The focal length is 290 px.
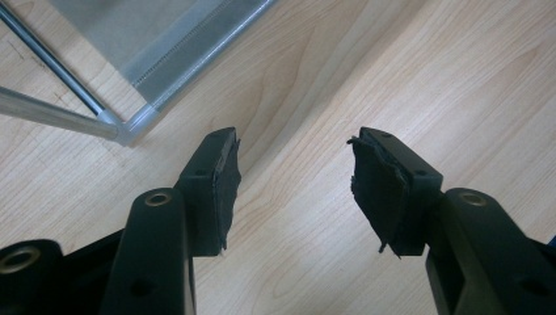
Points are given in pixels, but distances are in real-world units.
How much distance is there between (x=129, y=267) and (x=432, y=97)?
24.3 centimetres

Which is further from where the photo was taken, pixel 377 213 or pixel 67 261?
pixel 377 213

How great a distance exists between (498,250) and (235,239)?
179mm

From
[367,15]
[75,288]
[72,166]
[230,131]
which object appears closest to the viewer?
[75,288]

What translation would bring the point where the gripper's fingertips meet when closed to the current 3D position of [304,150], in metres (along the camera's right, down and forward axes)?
(0.016, -0.001, 0.112)

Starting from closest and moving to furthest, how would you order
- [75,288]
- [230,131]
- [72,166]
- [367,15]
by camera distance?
[75,288]
[230,131]
[72,166]
[367,15]

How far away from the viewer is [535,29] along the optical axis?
0.782 ft

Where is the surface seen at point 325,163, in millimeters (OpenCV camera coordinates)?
(37, 4, 221)

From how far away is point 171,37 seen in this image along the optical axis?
214 mm

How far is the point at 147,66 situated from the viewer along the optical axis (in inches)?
8.36

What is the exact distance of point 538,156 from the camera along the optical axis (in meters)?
0.234

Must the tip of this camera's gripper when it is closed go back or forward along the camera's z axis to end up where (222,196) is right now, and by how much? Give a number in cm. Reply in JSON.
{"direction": "back", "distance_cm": 1.9}

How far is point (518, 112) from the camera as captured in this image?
0.769ft

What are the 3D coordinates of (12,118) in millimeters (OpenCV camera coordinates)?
(-192, -28, 205)

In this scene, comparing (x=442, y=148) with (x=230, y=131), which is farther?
(x=442, y=148)

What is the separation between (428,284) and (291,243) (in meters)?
0.114

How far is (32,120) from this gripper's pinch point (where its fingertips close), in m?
0.108

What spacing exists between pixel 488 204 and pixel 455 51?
20.9 cm

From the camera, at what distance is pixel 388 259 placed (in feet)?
0.728

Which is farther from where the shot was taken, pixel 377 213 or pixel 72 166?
pixel 72 166

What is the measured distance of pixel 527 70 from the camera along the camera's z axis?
237 mm

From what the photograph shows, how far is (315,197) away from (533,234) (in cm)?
18.4

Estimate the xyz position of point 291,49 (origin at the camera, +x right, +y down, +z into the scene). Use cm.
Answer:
(1.1, -8.5, 22.2)

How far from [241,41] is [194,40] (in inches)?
1.40

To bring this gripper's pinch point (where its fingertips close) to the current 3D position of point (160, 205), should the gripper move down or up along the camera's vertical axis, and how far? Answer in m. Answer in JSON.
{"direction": "down", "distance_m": 0.017}

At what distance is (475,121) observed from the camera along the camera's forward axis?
0.759 ft

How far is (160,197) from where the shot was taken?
3.03 inches
